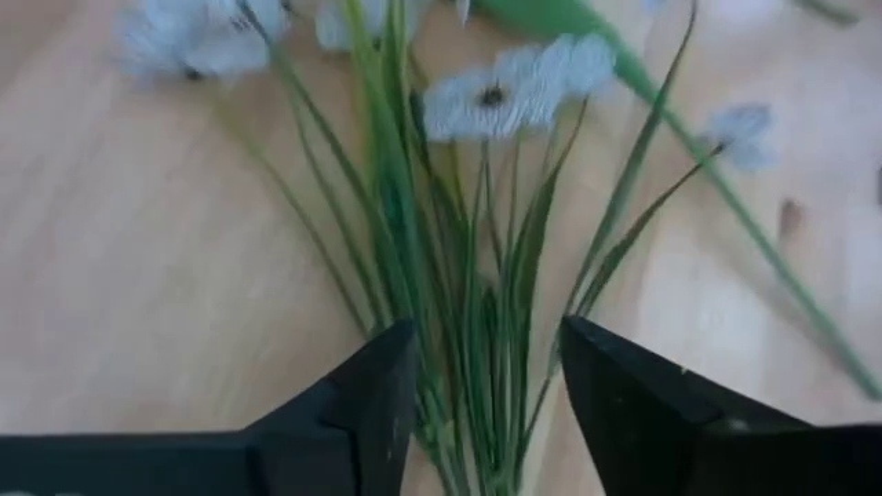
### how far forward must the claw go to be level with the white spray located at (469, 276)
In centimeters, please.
5.0 centimeters

